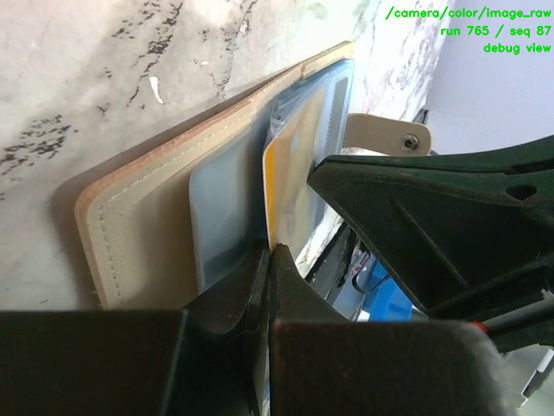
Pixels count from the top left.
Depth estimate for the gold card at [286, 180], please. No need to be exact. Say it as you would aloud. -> Fifteen centimetres
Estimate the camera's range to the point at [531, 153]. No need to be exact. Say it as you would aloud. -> Fourteen centimetres
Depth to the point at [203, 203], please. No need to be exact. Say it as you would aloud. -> Ten centimetres
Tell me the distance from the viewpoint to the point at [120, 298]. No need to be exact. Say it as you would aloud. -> Nine centimetres
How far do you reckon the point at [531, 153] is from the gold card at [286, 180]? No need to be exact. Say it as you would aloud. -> Ten centimetres
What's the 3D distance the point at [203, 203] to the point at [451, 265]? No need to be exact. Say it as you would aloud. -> Eleven centimetres
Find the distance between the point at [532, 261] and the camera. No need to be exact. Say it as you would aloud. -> Thirteen centimetres
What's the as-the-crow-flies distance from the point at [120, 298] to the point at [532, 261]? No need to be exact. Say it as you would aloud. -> Fourteen centimetres
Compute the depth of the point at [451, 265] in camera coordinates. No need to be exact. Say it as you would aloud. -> Fifteen centimetres
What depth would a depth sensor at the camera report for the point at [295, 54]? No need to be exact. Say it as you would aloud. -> Fourteen centimetres
